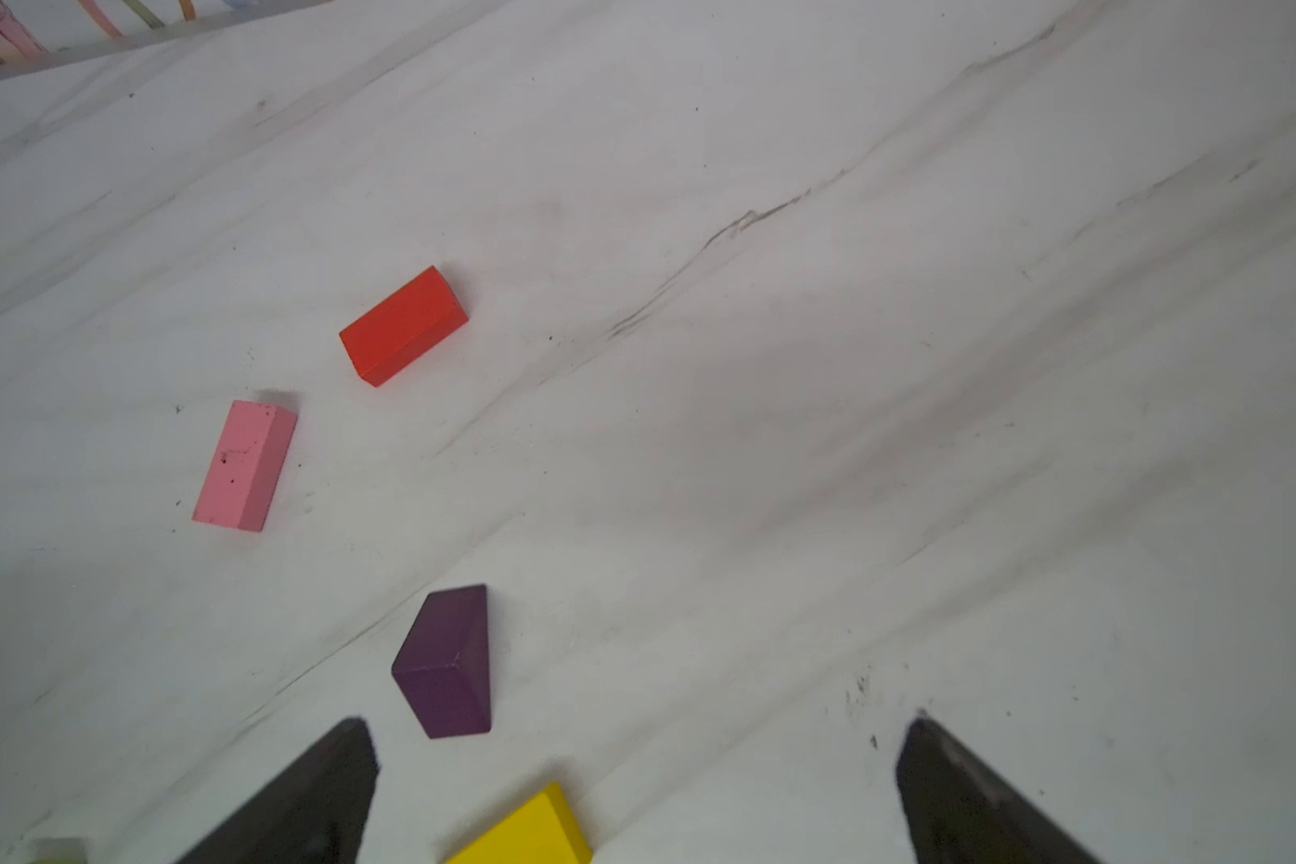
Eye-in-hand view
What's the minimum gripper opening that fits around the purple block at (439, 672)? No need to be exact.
4 cm
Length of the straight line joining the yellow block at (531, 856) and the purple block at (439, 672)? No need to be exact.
7 cm
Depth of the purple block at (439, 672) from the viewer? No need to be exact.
21 cm
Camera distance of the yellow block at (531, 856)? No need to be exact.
20 cm
